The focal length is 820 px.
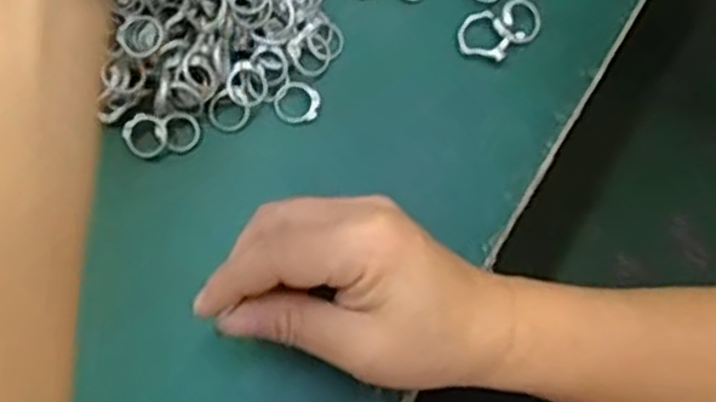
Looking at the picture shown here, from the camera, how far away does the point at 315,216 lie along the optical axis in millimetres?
321

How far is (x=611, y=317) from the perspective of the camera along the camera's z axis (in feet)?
1.085

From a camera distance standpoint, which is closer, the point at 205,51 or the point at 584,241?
the point at 205,51

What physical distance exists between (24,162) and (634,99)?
4.072 feet

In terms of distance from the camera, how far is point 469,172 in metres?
0.401

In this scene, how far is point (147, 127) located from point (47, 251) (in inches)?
7.79

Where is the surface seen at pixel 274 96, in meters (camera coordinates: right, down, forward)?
(-0.041, -0.051, 0.398)

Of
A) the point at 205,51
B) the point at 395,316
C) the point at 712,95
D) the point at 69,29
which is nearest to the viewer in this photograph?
the point at 69,29

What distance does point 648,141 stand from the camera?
1295mm

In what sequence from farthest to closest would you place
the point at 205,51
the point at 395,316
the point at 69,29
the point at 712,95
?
the point at 712,95, the point at 205,51, the point at 395,316, the point at 69,29

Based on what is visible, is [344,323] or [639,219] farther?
[639,219]

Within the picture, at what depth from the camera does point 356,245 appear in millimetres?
304

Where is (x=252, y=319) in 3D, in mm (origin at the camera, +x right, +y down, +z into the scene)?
(-41, 46, 318)

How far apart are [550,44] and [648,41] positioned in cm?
95.0

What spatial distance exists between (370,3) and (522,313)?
183 mm

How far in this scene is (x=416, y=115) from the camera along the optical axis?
408 mm

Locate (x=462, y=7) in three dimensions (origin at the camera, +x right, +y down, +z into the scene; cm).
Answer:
(5.3, -10.0, 42.3)

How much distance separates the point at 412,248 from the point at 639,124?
109.0 centimetres

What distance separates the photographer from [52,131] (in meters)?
0.198

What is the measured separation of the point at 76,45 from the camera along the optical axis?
0.663ft

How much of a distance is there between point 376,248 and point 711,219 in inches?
42.97

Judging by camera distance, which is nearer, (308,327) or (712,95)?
(308,327)

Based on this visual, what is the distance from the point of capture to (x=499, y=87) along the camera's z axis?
16.26 inches
